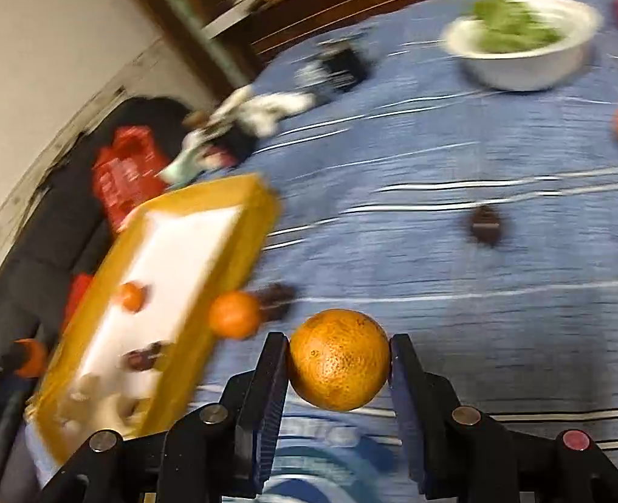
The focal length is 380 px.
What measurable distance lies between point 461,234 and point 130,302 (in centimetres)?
33.5

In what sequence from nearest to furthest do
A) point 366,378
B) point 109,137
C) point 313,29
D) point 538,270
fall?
point 366,378 < point 538,270 < point 313,29 < point 109,137

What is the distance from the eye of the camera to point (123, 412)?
0.869 ft

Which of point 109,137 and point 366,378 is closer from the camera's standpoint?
point 366,378

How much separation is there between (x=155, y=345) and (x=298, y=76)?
18.35 inches

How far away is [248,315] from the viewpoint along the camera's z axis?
255 millimetres

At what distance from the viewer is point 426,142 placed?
29.1cm

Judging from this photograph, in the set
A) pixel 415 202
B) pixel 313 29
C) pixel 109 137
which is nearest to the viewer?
pixel 415 202

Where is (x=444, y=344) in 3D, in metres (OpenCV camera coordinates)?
(0.072, 0.050, 0.185)

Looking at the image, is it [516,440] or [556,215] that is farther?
[556,215]

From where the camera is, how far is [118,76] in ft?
4.741

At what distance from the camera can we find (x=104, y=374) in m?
0.347

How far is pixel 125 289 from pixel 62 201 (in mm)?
1050

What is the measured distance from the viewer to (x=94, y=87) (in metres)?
1.361

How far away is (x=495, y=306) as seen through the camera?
0.593ft

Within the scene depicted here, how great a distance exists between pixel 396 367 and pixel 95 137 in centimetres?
152.6

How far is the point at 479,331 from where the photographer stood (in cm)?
17.8

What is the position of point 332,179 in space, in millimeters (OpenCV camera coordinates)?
(21, -64, 329)

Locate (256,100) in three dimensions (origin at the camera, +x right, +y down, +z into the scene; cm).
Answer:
(-6.9, -19.3, 45.0)

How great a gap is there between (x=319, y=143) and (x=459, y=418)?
0.342 m

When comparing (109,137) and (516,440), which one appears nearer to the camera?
(516,440)

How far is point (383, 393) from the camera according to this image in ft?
0.616

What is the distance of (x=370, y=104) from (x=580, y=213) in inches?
10.31
